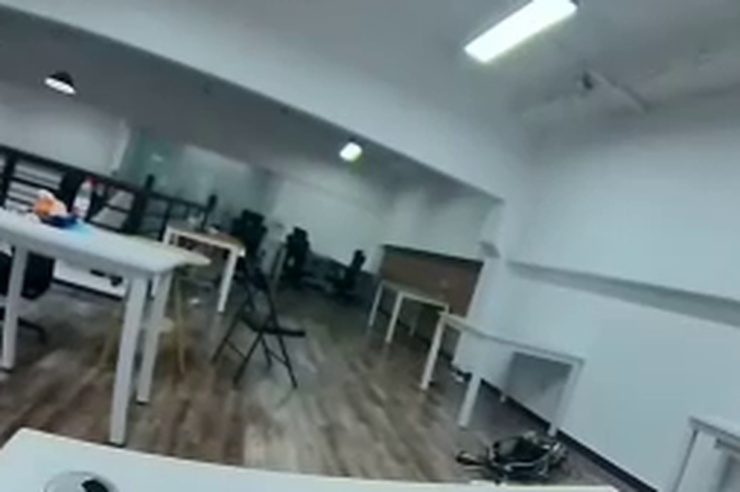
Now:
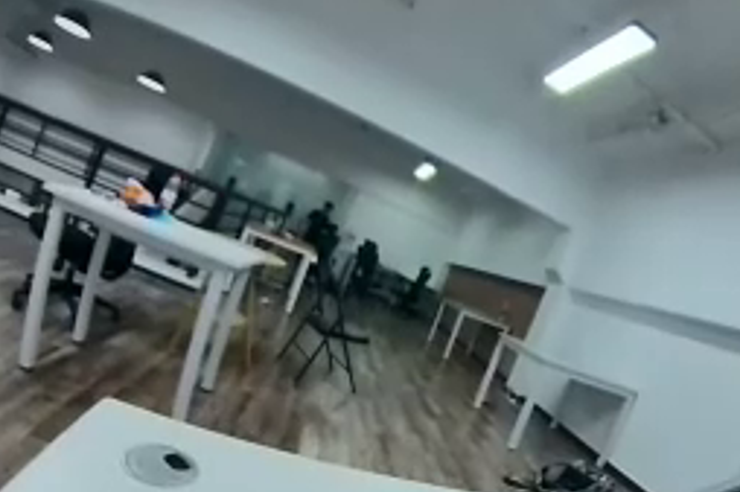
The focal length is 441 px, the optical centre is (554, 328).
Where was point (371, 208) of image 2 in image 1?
[297, 194]
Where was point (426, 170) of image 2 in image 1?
[352, 150]
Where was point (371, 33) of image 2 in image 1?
[284, 13]
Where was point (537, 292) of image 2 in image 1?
[475, 267]
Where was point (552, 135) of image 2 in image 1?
[478, 106]
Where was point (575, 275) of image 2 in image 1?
[511, 247]
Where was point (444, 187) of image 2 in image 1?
[371, 167]
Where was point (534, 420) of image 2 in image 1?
[482, 396]
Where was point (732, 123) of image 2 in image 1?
[659, 85]
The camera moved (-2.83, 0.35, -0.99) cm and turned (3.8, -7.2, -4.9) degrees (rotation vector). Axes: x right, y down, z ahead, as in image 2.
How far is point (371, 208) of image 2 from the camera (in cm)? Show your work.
In image 1: (297, 194)
Lens distortion: too large to triangulate
Depth by eye ≈ 535.1 cm
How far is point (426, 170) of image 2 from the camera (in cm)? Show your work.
In image 1: (352, 150)
Lens distortion: too large to triangulate
Depth by eye ≈ 538.6 cm
